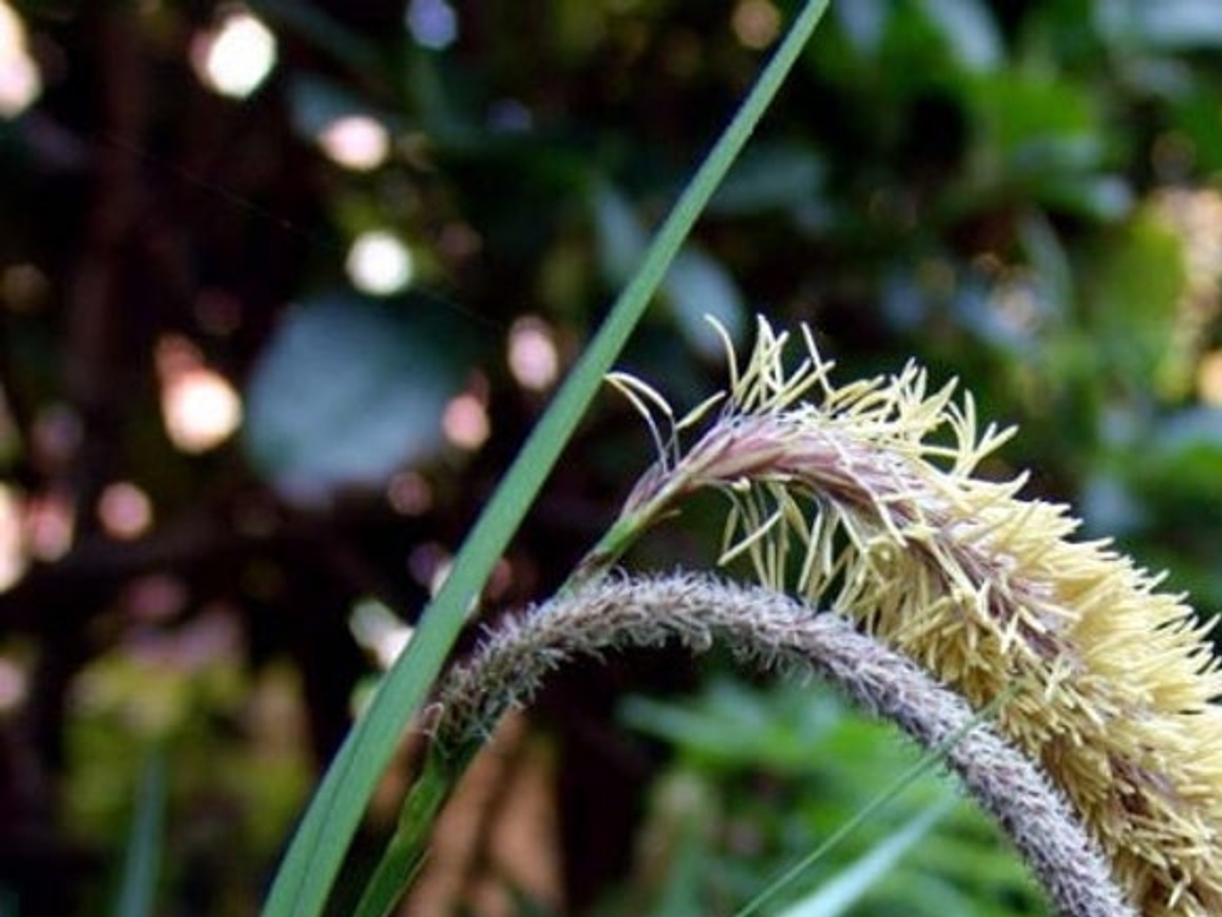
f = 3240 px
From the camera, how far is the out-of-focus leaf near <352, 391>?
0.846 metres
Need depth of the point at <93, 135> from the camera.
1.008 metres
Give the depth of the point at <338, 197> relative to the camera.
1.005 metres
